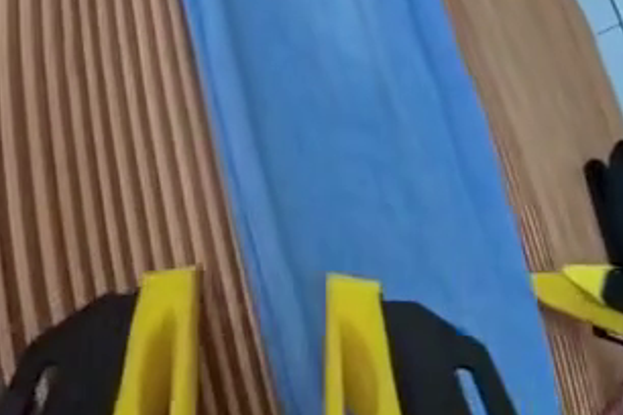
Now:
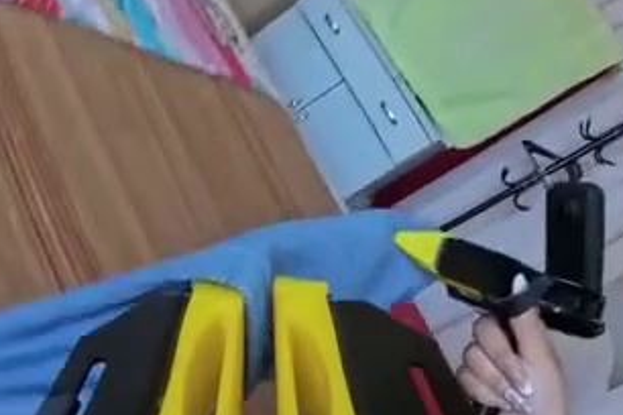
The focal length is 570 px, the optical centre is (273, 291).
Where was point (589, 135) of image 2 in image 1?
out of view
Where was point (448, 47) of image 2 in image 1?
out of view
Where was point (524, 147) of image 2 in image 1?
out of view
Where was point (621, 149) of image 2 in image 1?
out of view
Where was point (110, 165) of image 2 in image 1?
out of view
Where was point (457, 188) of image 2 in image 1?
out of view
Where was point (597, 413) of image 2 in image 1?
out of view
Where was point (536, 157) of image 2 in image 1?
out of view
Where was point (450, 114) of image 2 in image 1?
out of view
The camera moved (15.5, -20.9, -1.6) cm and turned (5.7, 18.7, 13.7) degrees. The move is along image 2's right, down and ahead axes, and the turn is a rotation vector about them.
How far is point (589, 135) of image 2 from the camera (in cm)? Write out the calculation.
Same point in image 1: out of view, so can't triangulate
Depth ≈ 247.2 cm
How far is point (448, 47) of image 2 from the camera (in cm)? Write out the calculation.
Same point in image 1: out of view, so can't triangulate
Depth ≈ 248.1 cm
